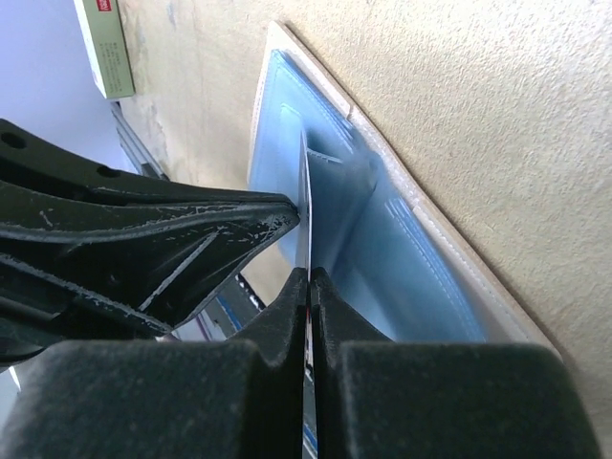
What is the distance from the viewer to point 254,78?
192mm

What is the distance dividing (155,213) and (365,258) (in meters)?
0.085

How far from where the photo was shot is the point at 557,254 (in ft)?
0.296

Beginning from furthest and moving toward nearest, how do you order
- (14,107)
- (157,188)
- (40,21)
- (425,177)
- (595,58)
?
(14,107) → (40,21) → (157,188) → (425,177) → (595,58)

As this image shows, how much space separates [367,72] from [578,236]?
0.261ft

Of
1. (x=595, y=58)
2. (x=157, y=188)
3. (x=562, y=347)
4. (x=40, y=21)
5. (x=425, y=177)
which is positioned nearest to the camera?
(x=595, y=58)

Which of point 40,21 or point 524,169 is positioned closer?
point 524,169

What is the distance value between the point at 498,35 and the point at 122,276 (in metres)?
0.158

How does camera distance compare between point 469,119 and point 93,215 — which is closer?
point 469,119

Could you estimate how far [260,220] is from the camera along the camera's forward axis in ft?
0.543

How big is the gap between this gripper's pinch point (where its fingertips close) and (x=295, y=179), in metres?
0.048

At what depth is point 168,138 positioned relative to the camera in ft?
1.252

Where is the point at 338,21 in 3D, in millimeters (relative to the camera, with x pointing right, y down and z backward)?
(9, -74, -129)

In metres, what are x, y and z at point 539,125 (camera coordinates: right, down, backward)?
(0.052, -0.025, -0.085)

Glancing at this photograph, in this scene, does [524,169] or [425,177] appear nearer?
[524,169]

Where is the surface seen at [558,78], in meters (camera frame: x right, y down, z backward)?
(0.052, -0.033, -0.079)

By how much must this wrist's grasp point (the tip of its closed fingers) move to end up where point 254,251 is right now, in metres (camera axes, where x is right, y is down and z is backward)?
(-0.026, -0.008, -0.028)

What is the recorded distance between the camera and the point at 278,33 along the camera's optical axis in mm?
159

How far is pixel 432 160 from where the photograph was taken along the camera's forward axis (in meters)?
0.113

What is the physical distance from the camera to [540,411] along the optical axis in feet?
0.100

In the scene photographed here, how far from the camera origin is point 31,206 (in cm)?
12.6

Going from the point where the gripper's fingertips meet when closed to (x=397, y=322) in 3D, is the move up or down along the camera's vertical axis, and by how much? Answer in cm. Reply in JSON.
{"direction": "down", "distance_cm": 1.8}

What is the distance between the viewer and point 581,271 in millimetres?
86

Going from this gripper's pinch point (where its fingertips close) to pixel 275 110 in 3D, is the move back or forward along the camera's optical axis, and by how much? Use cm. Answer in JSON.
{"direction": "forward", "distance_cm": 1.9}

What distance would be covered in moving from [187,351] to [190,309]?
15.7cm

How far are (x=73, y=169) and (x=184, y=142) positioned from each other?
200 millimetres

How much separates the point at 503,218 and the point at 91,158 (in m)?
0.702
